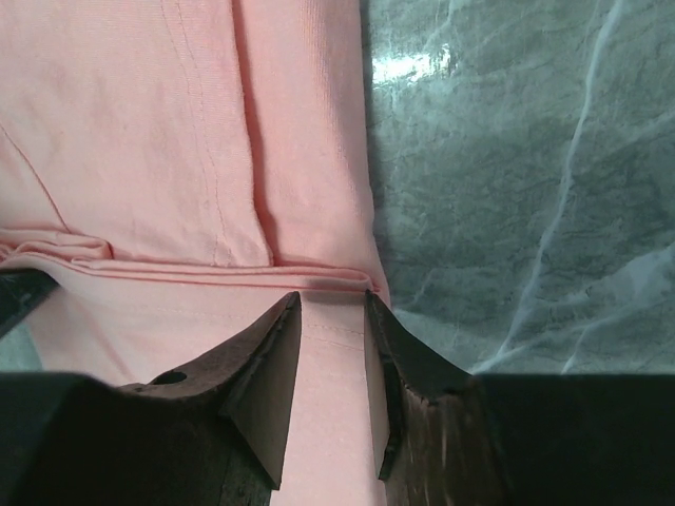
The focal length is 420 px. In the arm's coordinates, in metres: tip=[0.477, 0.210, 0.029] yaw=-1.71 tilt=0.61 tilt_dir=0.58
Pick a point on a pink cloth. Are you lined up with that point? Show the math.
Pink cloth: at (184, 173)
Where the gripper would land if lowered vertically: (337, 295)
Gap right in the image ≈ -0.064 m
Gap up in the image ≈ 0.039 m
Image right, in the arm's axes = (cos(yaw), sin(yaw)) = (cos(-1.71), sin(-1.71)) = (-0.139, -0.990)
Image up, in the arm's axes = (-sin(yaw), cos(yaw)) = (0.990, -0.139)
Move = gap right * image right + gap up * image up = -0.064 * (-0.139, -0.990) + 0.039 * (0.990, -0.139) = (0.048, 0.058) m
New position = tip + move = (0.477, 0.210) + (0.048, 0.058) = (0.525, 0.268) m
Length of the move = sqrt(0.048^2 + 0.058^2) = 0.075 m
Lined up (within 0.02 m)? 0.075 >= 0.02, so no
